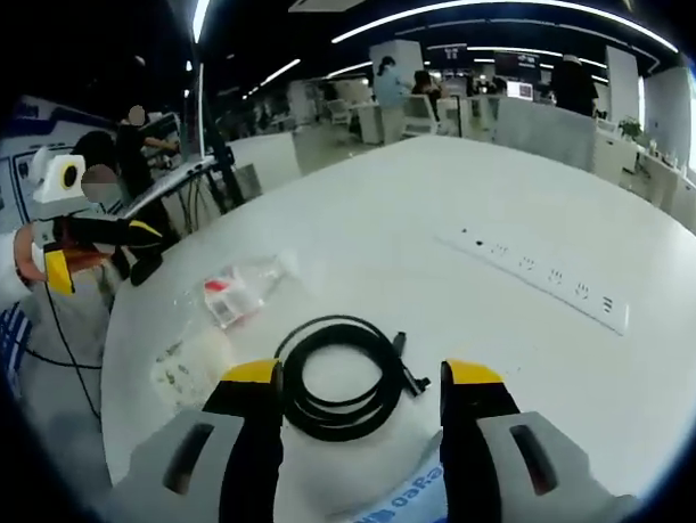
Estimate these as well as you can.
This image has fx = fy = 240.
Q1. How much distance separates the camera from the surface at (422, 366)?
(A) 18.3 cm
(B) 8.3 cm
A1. A

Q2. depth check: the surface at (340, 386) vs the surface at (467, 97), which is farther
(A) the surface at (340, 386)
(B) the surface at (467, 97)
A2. B

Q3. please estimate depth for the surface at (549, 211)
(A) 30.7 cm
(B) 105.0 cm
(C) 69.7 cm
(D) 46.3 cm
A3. A

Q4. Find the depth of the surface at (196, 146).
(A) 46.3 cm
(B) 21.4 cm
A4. A

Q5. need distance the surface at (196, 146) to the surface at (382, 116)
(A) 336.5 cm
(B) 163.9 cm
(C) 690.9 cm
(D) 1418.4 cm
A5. A

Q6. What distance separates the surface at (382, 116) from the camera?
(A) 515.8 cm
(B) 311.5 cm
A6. B

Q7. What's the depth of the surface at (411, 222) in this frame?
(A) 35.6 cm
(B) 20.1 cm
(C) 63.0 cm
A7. A

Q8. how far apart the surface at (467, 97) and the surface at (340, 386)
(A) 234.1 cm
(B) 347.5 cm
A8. B

